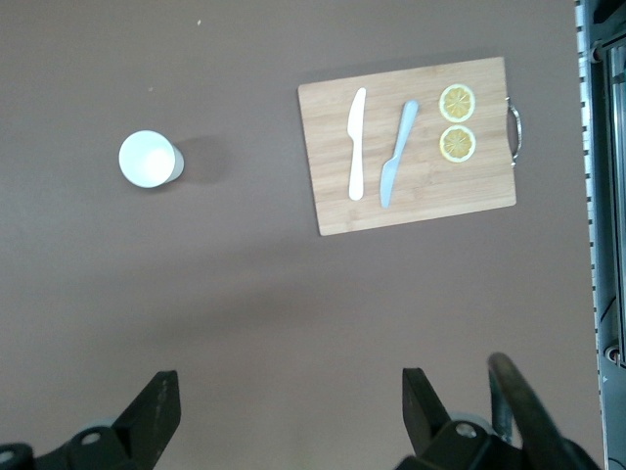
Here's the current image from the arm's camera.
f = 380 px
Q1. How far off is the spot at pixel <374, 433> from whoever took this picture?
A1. 66.9 cm

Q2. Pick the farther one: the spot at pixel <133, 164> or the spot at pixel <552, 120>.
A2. the spot at pixel <552, 120>

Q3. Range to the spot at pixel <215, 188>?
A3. 60.8 cm

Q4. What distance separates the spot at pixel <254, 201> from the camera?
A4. 61.2 cm

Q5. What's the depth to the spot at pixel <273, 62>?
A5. 58.8 cm

